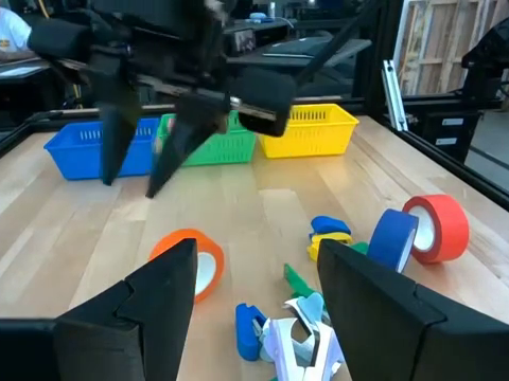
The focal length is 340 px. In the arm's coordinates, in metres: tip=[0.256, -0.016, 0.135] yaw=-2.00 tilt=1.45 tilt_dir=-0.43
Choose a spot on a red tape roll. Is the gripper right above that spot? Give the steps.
Red tape roll: at (441, 237)
Going straight down, the gripper lands: below the picture
Offset right in the picture: about 0.173 m
Offset up in the picture: about 0.155 m
Picture right, in the arm's axes = (cos(yaw), sin(yaw)) = (cos(-2.00), sin(-2.00)) = (-0.416, -0.909)
Picture up, in the arm's axes = (-sin(yaw), cos(yaw)) = (0.909, -0.416)
Move = offset right * picture right + offset up * picture up = 0.173 * (-0.416, -0.909) + 0.155 * (0.909, -0.416) = (0.069, -0.222) m
Goal = tip + move = (0.256, -0.016) + (0.069, -0.222) = (0.325, -0.238) m
Distance to move = sqrt(0.069^2 + (-0.222)^2) = 0.232 m
Lined up (within 0.02 m)? 0.232 >= 0.02, so no
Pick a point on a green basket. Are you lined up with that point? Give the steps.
Green basket: at (227, 148)
Going straight down, the gripper lands: below the picture
Offset right in the picture: about -0.009 m
Offset up in the picture: about 0.399 m
Picture right, in the arm's axes = (cos(yaw), sin(yaw)) = (cos(-2.00), sin(-2.00)) = (-0.416, -0.909)
Picture up, in the arm's axes = (-sin(yaw), cos(yaw)) = (0.909, -0.416)
Move = offset right * picture right + offset up * picture up = -0.009 * (-0.416, -0.909) + 0.399 * (0.909, -0.416) = (0.366, -0.158) m
Goal = tip + move = (0.256, -0.016) + (0.366, -0.158) = (0.622, -0.174) m
Distance to move = sqrt(0.366^2 + (-0.158)^2) = 0.399 m
Lined up (within 0.02 m)? 0.399 >= 0.02, so no
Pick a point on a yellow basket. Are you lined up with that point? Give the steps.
Yellow basket: at (321, 125)
Going straight down, the gripper lands: below the picture
Offset right in the picture: about 0.133 m
Offset up in the picture: about 0.415 m
Picture right, in the arm's axes = (cos(yaw), sin(yaw)) = (cos(-2.00), sin(-2.00)) = (-0.416, -0.909)
Picture up, in the arm's axes = (-sin(yaw), cos(yaw)) = (0.909, -0.416)
Move = offset right * picture right + offset up * picture up = 0.133 * (-0.416, -0.909) + 0.415 * (0.909, -0.416) = (0.322, -0.294) m
Goal = tip + move = (0.256, -0.016) + (0.322, -0.294) = (0.578, -0.310) m
Distance to move = sqrt(0.322^2 + (-0.294)^2) = 0.436 m
Lined up (within 0.02 m)? 0.436 >= 0.02, so no
